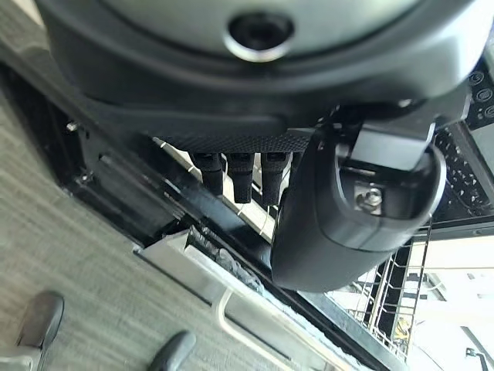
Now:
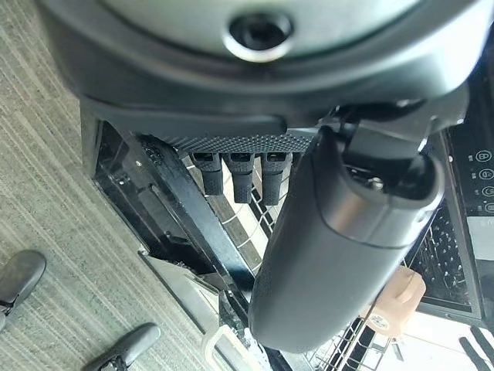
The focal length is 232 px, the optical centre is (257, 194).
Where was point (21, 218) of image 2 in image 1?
[27, 263]
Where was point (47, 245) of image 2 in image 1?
[59, 283]
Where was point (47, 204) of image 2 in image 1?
[48, 244]
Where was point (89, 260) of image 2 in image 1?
[105, 286]
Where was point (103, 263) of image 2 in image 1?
[118, 286]
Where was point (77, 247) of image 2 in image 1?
[89, 277]
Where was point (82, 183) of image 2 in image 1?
[75, 215]
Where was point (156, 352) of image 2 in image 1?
[197, 357]
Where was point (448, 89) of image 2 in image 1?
on the gripper
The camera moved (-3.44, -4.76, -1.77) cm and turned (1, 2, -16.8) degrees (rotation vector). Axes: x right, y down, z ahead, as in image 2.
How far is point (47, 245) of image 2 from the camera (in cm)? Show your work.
In image 1: (59, 283)
Lens distortion: small
Without the rotation = (59, 283) rotated by (-1, -2, 16.8) degrees = (25, 226)
Disparity in x = 25 - 47 = -22 px
Pixels from centre = 25 - 257 = -232 px
Depth = (focal length · move right - pixels from centre · move ahead) / disparity = (232 · (-3.44) - (-232) · (-1.77)) / (-22) = (-798.08 - 410.64) / (-22) = -1208.72 / (-22) = 54.9 cm
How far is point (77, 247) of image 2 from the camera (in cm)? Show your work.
In image 1: (89, 277)
Lens distortion: small
Without the rotation = (89, 277) rotated by (-1, -2, 16.8) degrees = (57, 229)
Disparity in x = 57 - 77 = -20 px
Pixels from centre = 57 - 257 = -200 px
Depth = (focal length · move right - pixels from centre · move ahead) / disparity = (232 · (-3.44) - (-200) · (-1.77)) / (-20) = (-798.08 - 354) / (-20) = -1152.08 / (-20) = 57.6 cm
